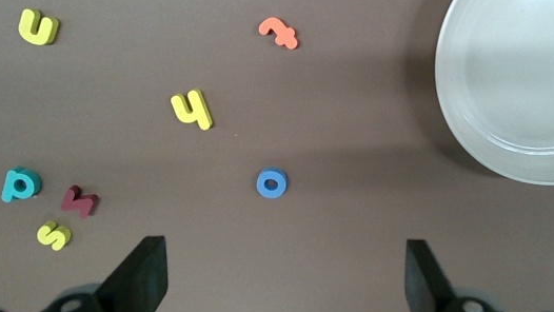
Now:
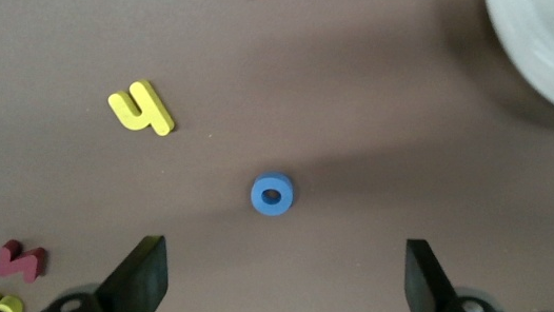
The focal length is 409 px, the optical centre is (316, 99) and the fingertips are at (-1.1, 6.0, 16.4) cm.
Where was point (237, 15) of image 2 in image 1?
[271, 57]
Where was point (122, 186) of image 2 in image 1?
[166, 160]
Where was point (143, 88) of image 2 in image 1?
[197, 94]
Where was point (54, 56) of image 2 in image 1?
[138, 62]
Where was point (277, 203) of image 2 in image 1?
[274, 190]
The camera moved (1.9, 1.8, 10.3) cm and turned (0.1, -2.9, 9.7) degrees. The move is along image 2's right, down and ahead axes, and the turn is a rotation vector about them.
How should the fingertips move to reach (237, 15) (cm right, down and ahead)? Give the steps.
Same point in image 1: (271, 57)
Lens distortion: small
Corrected for the turn = (271, 57) rotated by (-0.1, 2.9, -9.7) degrees = (285, 64)
Disparity in y = 64 − 15 = 49 px
Pixels from centre = 64 − 99 = -35 px
Depth = (focal length × move down − pixels from centre × move ahead) / disparity = (409 × 1.8 − (-35) × 10.3) / 49 = (736.2 − (-360.5)) / 49 = 1096.7 / 49 = 22.4 cm
Right of the camera = (x − centre x) × depth / focal length = (237 − 316) × 22.4 / 409 = -4.3 cm
Down from the camera = (y − centre y) × depth / focal length = (15 − 99) × 22.4 / 409 = -4.6 cm
From the fingertips = (right, down, depth) − fingertips = (-4.3, -4.6, 22.4) − (-1.1, 6.0, 16.4) = (-3.2, -10.6, 6.0) cm
Would closing now pinch that exact spot? no
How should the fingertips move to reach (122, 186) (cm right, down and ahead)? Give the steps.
Same point in image 1: (166, 160)
Lens distortion: small
Corrected for the turn = (166, 160) rotated by (-0.1, 2.9, -9.7) degrees = (201, 182)
Disparity in x = 201 − 122 = 79 px
Pixels from centre = 201 − 316 = -115 px
Depth = (focal length × move right − pixels from centre × move ahead) / disparity = (409 × 1.9 − (-115) × 10.3) / 79 = (777.1 − (-1184.5)) / 79 = 1961.6 / 79 = 24.8 cm
Right of the camera = (x − centre x) × depth / focal length = (122 − 316) × 24.8 / 409 = -11.8 cm
Down from the camera = (y − centre y) × depth / focal length = (186 − 99) × 24.8 / 409 = 5.3 cm
From the fingertips = (right, down, depth) − fingertips = (-11.8, 5.3, 24.8) − (-1.1, 6.0, 16.4) = (-10.7, -0.7, 8.4) cm
Would closing now pinch that exact spot? no
